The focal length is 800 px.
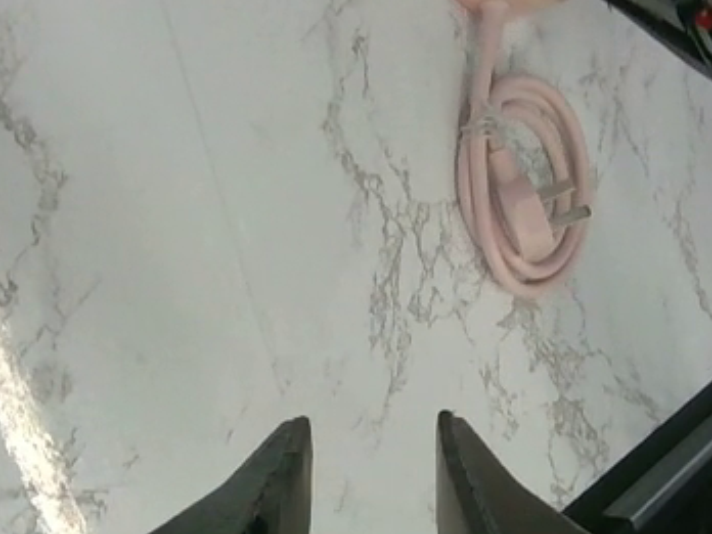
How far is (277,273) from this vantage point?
12.02 inches

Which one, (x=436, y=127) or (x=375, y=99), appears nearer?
(x=375, y=99)

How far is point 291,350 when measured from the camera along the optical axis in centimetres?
30.8

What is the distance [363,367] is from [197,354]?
0.077m

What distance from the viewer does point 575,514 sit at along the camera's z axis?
426 millimetres

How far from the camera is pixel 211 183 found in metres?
0.289

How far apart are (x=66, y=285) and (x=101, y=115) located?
5.6 cm

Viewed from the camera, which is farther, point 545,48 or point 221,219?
point 545,48

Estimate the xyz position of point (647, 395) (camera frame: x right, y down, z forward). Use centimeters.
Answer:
(17.7, 7.8, 47.6)

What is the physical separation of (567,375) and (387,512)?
140 millimetres

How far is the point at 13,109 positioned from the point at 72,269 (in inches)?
1.97

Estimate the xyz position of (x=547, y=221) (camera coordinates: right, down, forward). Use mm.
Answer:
(87, -20, 367)

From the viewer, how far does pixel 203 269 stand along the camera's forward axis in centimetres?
28.5

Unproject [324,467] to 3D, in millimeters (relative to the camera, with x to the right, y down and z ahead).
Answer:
(-13, 80, 315)

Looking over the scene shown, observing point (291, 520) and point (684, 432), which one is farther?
point (684, 432)

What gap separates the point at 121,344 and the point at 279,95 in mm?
111

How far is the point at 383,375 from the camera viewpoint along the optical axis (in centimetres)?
33.8

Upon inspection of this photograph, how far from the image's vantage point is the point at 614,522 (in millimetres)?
448

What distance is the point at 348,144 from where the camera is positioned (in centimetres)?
33.1

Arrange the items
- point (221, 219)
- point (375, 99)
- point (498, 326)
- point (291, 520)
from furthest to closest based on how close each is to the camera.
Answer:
point (498, 326), point (375, 99), point (221, 219), point (291, 520)

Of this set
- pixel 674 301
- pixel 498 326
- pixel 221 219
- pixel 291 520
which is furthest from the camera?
pixel 674 301

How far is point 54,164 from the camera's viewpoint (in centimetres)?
25.3

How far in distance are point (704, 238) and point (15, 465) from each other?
44.8cm
